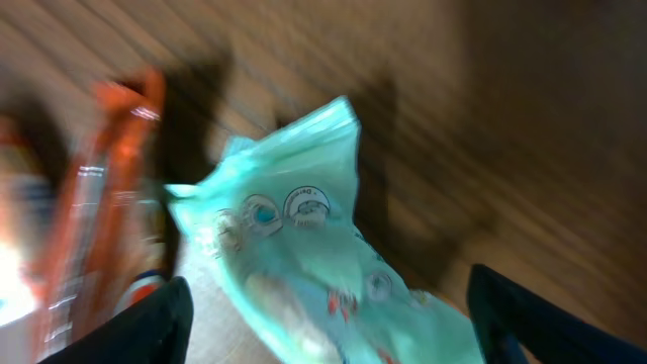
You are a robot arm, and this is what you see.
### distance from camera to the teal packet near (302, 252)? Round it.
0.12 meters

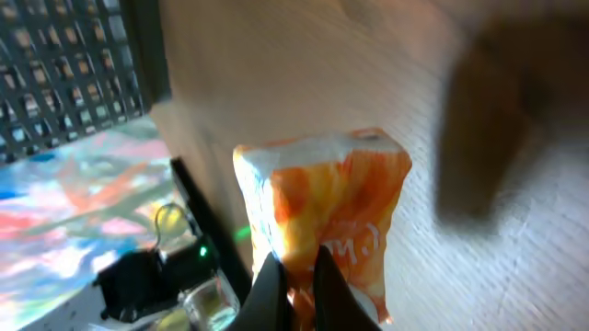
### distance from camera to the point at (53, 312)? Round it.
0.39 meters

